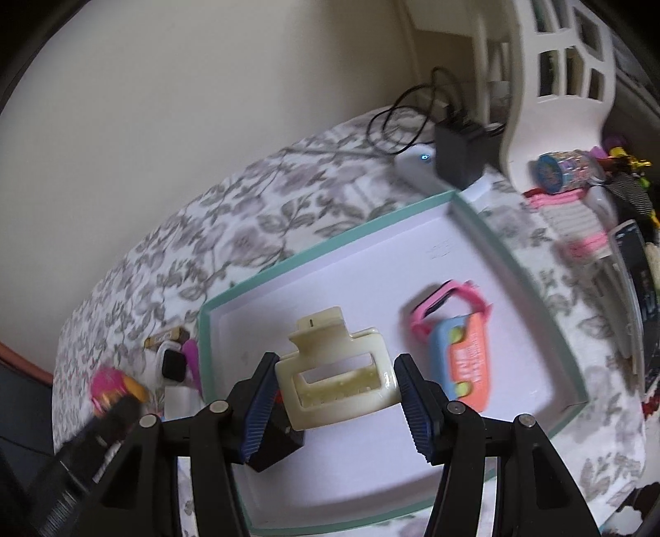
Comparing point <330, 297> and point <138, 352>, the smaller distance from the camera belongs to point <330, 297>.
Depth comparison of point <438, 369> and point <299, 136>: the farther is point <299, 136>.
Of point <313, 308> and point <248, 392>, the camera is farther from point <313, 308>.
